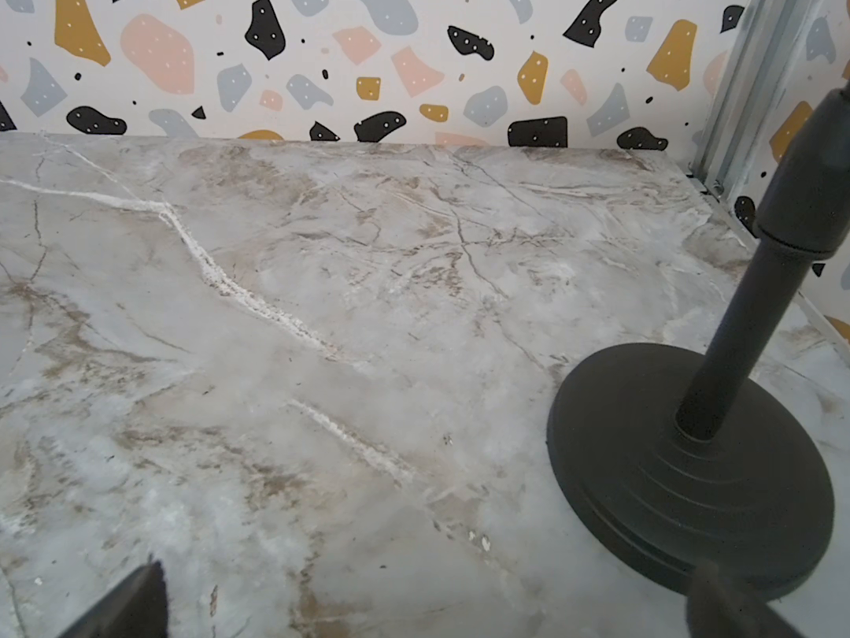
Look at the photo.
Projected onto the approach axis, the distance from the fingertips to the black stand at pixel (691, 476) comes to 0.092m.
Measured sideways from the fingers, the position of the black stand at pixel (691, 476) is 0.106m to the right.
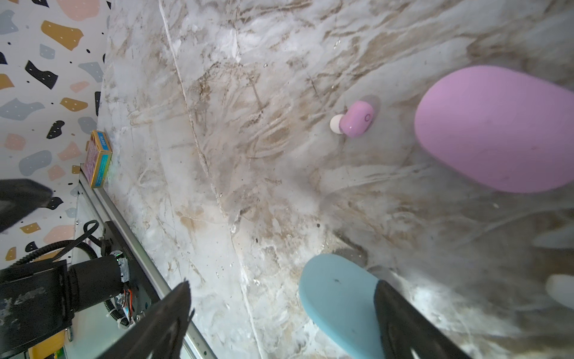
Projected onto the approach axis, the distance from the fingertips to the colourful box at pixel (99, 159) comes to 0.286m.
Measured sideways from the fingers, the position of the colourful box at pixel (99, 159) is 0.332m to the left.
